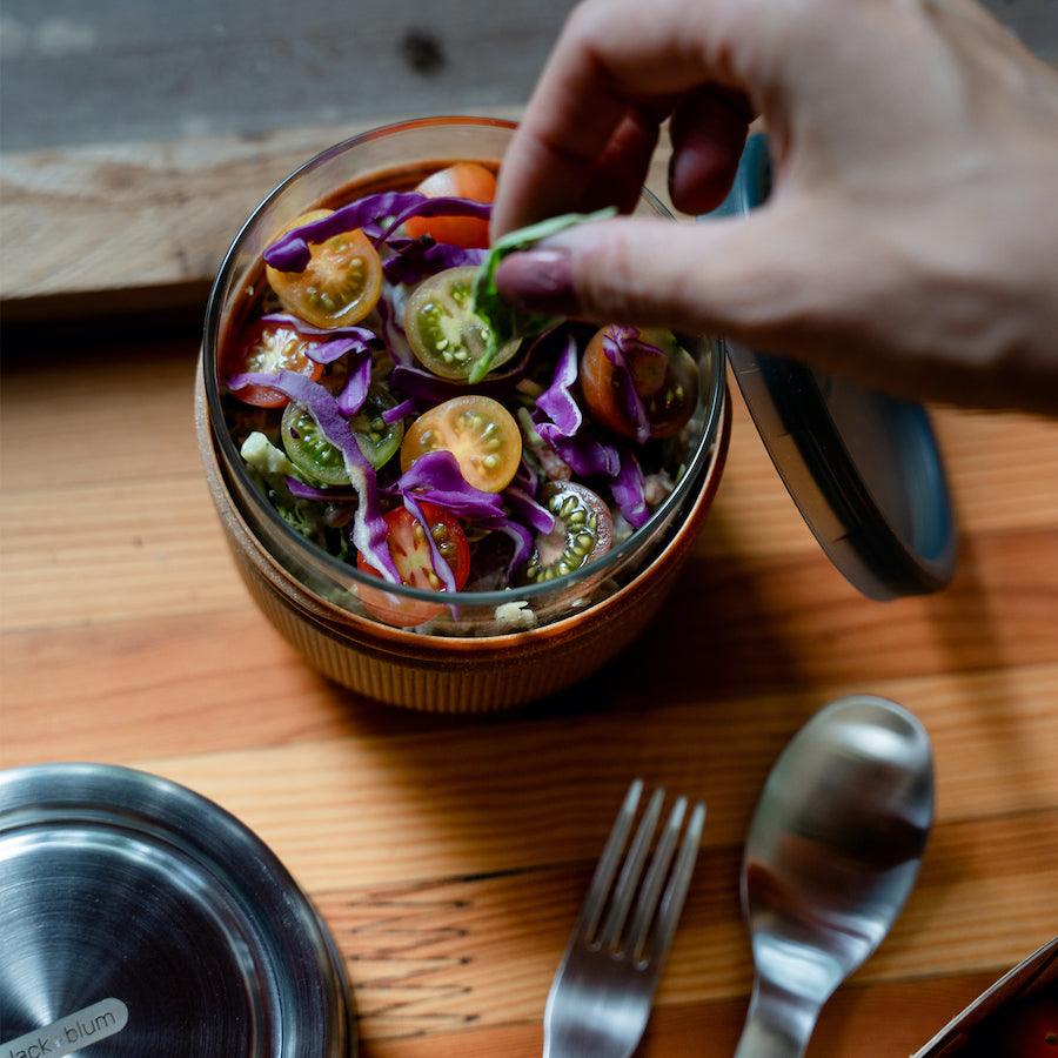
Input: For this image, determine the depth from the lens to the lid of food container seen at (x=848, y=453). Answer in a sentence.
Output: The depth is 481 millimeters.
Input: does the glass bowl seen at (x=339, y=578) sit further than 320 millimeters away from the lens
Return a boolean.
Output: true
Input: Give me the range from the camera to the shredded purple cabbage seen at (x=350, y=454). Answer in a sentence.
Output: It's 462 millimeters away.
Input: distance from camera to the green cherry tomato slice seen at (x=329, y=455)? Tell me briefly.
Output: About 467 millimeters from the camera.
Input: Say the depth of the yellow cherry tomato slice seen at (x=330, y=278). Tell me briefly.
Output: 476 millimeters.
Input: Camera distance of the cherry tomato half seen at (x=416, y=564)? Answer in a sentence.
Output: It's roughly 464 millimeters from the lens.
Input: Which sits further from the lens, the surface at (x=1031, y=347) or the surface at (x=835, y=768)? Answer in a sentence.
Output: The surface at (x=835, y=768) is deeper.
